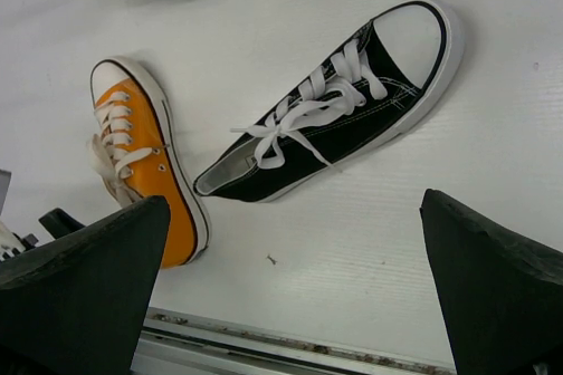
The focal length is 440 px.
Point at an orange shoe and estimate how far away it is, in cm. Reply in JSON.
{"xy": [134, 157], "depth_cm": 45.2}
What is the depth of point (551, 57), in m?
0.33
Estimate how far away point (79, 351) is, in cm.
9.2
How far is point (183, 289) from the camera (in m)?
0.49
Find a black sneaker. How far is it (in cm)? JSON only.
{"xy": [388, 75], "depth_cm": 34.1}
